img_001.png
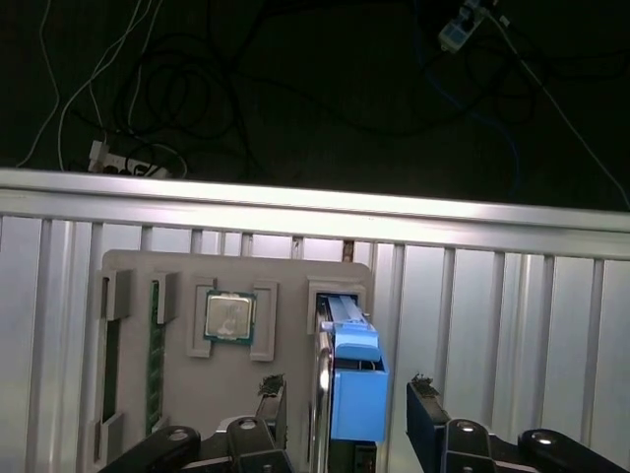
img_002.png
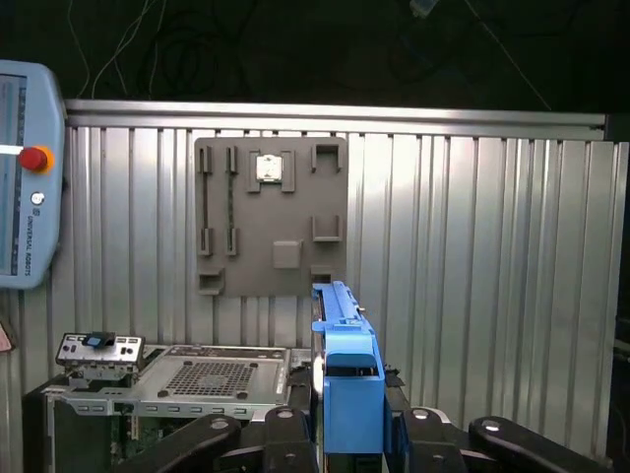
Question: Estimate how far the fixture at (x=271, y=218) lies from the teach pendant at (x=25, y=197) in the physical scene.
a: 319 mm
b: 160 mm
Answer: a

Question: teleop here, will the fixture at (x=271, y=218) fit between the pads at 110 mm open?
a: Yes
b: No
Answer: b

